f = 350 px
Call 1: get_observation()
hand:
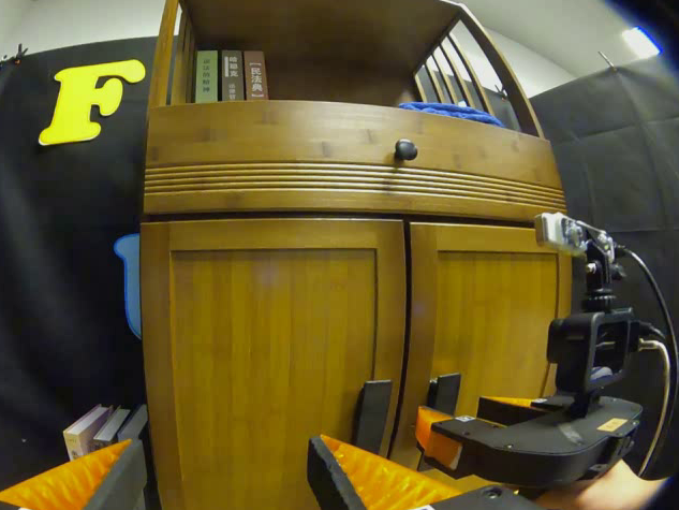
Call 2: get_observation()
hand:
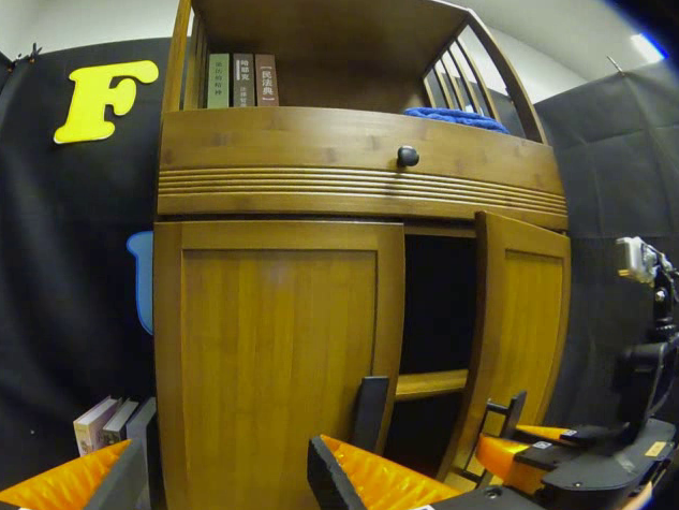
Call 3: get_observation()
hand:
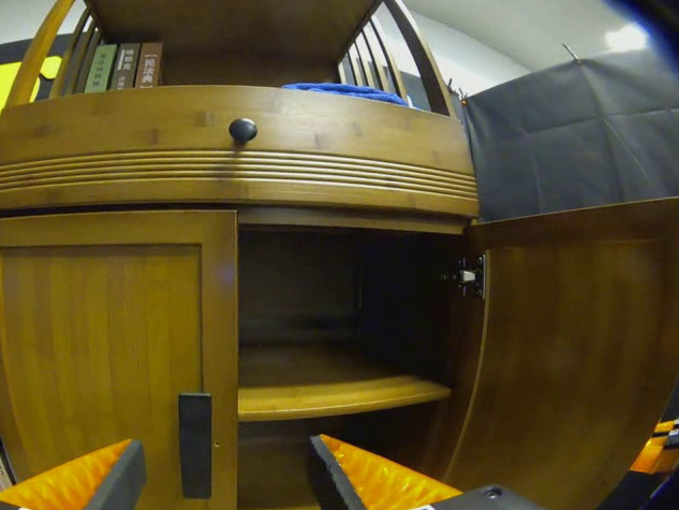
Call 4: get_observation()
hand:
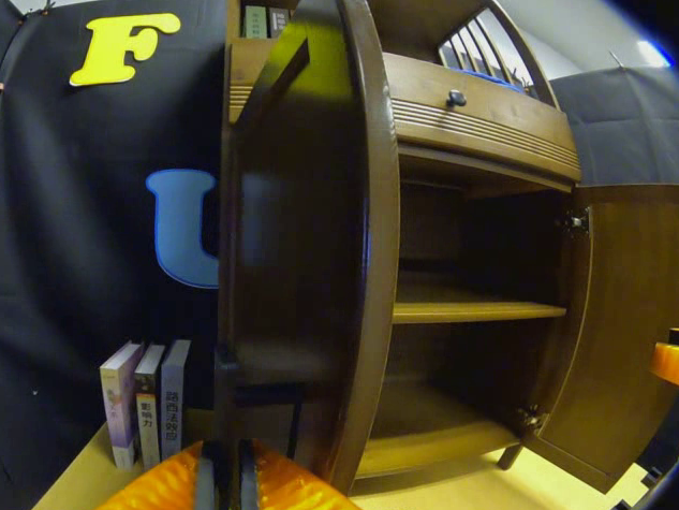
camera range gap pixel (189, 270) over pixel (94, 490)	39.2 centimetres
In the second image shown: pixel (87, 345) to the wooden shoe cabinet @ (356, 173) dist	77.7 centimetres
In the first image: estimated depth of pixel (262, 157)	35.1 centimetres
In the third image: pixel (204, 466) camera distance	24.9 centimetres
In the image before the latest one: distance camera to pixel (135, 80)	48.1 centimetres
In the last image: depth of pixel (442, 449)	50.8 centimetres
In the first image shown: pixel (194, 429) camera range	30.9 centimetres
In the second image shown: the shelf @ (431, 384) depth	42.7 centimetres
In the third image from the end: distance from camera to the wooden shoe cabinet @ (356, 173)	39.3 centimetres
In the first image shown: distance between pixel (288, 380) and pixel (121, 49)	111.8 centimetres
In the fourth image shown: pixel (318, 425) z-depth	12.1 centimetres
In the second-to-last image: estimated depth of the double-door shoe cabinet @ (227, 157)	31.0 centimetres
